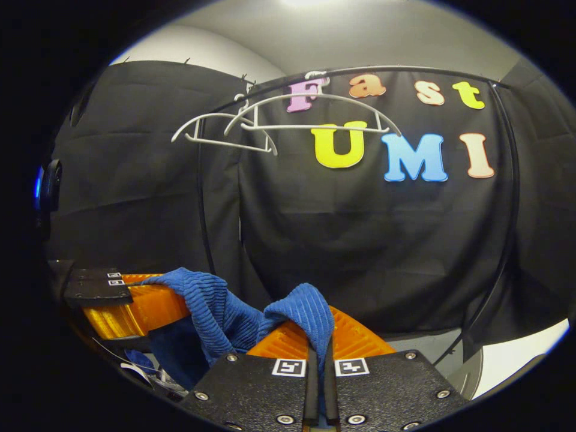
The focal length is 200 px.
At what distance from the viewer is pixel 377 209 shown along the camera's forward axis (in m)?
0.876

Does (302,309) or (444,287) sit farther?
(444,287)

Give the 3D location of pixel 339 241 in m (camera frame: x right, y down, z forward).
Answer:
(0.271, 0.153, 0.976)

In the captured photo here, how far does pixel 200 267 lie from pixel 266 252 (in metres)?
0.432

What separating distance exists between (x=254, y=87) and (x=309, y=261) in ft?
4.928

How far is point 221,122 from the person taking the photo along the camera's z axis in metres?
1.061

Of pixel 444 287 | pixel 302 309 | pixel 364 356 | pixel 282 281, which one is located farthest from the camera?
pixel 282 281

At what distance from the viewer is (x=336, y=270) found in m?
0.992

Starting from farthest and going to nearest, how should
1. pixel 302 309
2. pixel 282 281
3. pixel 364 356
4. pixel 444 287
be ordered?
1. pixel 282 281
2. pixel 444 287
3. pixel 302 309
4. pixel 364 356

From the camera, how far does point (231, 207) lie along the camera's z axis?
1.145 metres

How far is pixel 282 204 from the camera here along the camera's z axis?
44.17 inches

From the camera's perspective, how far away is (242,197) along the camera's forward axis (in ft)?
3.969

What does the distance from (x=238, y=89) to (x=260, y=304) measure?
5.911 ft

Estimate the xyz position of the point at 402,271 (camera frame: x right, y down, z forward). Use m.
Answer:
(0.584, 0.330, 0.826)

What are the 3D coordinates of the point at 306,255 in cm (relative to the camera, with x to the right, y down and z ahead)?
(10.4, 25.8, 106.9)

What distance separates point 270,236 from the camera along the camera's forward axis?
117.1cm

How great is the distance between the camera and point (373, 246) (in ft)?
2.939

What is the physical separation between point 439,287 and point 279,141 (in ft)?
4.388

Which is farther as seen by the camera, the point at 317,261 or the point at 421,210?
the point at 317,261

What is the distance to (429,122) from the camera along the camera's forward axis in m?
0.710

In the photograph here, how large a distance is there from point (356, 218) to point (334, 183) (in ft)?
0.784

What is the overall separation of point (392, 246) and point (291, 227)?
56.6 cm

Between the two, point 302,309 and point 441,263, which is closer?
point 302,309
